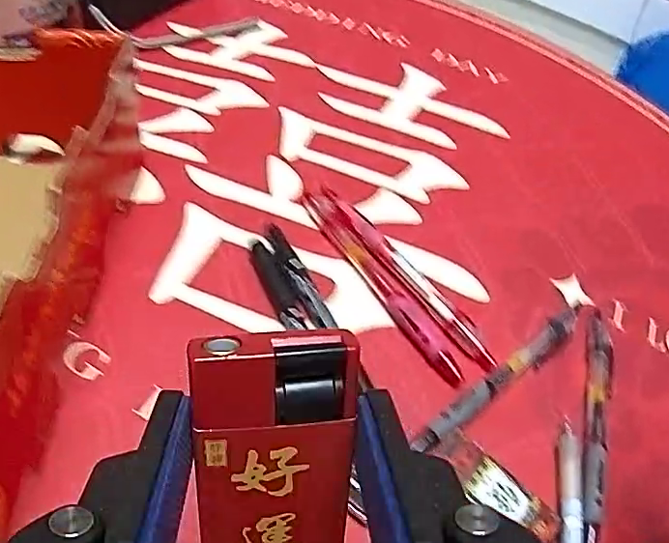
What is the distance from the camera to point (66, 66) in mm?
290

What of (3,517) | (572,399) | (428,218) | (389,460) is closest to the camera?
(389,460)

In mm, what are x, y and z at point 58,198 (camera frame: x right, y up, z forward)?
(-105, 28, 208)

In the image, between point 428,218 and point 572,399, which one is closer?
point 572,399

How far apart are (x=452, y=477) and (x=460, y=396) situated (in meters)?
0.18

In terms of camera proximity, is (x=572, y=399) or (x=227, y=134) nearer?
(x=572, y=399)

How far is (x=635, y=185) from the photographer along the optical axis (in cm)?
41.4

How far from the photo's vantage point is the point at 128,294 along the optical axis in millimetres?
285

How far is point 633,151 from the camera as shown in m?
0.45

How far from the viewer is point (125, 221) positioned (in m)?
0.32

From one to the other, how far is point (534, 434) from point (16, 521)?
23.4 centimetres

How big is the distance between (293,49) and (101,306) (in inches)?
11.23

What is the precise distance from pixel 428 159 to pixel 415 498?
324 mm

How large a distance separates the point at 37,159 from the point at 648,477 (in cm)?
39.4

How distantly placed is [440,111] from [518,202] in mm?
102

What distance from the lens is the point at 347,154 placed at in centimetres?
38.1

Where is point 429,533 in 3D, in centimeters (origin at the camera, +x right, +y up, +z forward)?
(1.5, -3.8, 8.0)

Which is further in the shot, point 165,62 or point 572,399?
point 165,62

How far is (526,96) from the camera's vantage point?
0.47m

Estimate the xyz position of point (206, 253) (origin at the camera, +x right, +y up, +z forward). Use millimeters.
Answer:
(-68, 9, 310)

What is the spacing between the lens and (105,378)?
0.25 meters

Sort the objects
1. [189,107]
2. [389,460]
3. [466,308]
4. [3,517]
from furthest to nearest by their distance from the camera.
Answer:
[189,107]
[466,308]
[3,517]
[389,460]

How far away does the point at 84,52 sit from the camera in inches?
11.15
